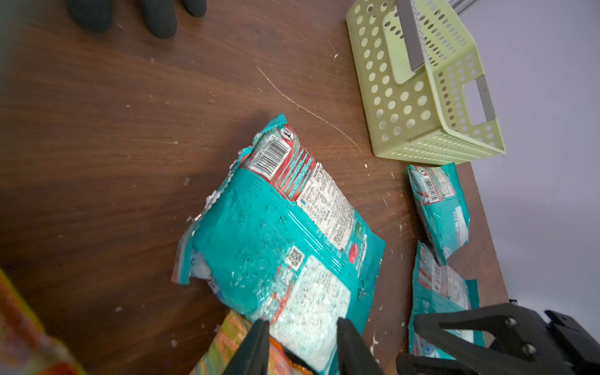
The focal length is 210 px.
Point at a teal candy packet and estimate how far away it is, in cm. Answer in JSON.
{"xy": [279, 234], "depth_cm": 13.6}
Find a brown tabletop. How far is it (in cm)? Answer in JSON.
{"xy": [97, 162], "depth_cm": 11.3}
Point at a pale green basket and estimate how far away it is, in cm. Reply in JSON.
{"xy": [422, 97], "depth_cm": 21.3}
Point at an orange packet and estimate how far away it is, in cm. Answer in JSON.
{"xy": [227, 343], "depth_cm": 11.1}
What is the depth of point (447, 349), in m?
0.148
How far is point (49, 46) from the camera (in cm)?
11.1
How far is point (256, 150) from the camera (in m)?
0.141
